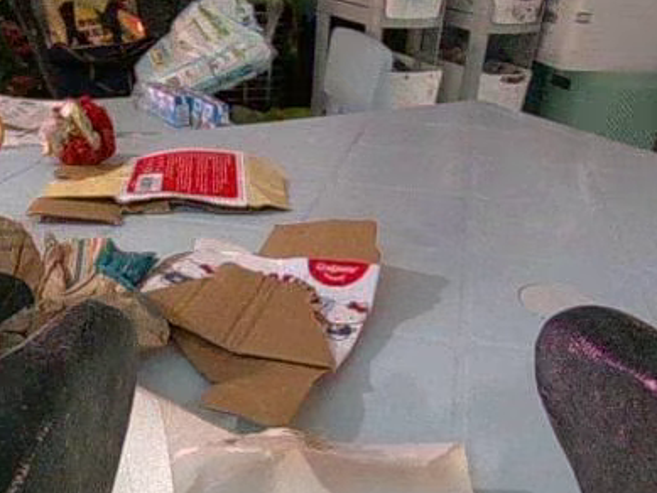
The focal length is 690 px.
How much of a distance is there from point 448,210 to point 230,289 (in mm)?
233

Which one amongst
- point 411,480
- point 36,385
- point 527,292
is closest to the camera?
point 36,385

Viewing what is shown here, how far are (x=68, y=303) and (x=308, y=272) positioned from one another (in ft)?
0.412

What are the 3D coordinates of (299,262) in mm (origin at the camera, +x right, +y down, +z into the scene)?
(-16, 9, 375)

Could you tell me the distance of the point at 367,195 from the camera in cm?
53.1

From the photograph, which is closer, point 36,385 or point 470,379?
point 36,385

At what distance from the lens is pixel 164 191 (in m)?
0.459

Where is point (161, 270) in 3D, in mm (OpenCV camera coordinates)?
(-87, 13, 356)

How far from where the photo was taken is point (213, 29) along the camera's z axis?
1.725 metres

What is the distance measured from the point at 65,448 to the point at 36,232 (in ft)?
1.231

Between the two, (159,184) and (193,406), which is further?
(159,184)

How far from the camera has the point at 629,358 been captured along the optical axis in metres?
0.083

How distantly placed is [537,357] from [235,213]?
0.376m

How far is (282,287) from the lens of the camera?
1.159 feet

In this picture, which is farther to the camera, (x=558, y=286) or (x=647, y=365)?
(x=558, y=286)

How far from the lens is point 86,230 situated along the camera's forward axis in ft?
1.373

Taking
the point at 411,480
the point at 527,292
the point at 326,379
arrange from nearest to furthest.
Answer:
the point at 411,480, the point at 326,379, the point at 527,292

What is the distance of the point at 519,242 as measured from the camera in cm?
48.1

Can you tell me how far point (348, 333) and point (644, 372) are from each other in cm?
25.8

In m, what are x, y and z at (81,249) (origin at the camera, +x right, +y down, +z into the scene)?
(-0.130, 0.001, 0.356)

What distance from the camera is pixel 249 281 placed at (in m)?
0.351

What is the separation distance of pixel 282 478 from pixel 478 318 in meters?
0.181

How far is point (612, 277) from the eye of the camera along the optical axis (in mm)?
445
